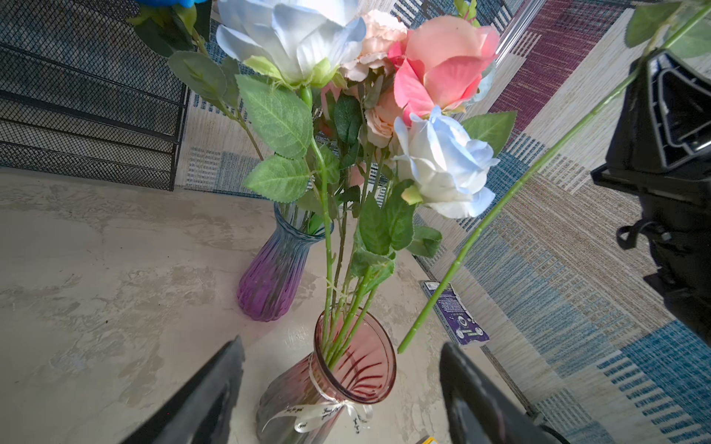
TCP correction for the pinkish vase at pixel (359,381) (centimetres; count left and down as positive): -2.3, +20.0
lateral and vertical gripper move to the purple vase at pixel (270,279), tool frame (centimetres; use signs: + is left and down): +11.5, +19.1
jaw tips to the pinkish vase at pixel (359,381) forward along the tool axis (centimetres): 11.3
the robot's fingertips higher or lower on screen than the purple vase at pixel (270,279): lower
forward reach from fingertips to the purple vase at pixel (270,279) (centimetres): 26.8
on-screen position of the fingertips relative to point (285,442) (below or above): above
